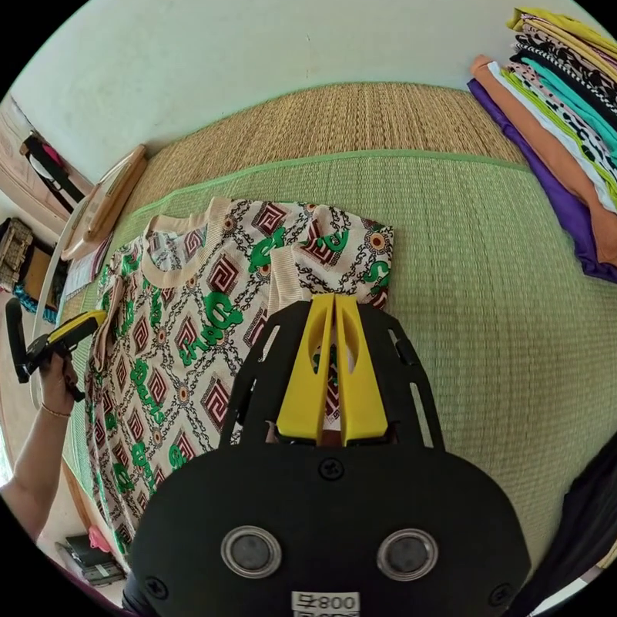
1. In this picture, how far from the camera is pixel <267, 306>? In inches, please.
8.6 in
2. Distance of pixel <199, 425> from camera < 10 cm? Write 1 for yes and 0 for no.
0
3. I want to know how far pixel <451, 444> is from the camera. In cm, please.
13.6 cm
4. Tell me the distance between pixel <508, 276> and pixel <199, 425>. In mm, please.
361 mm
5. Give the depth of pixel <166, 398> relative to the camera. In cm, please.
23.6 cm
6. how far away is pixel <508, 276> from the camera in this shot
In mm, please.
148 mm
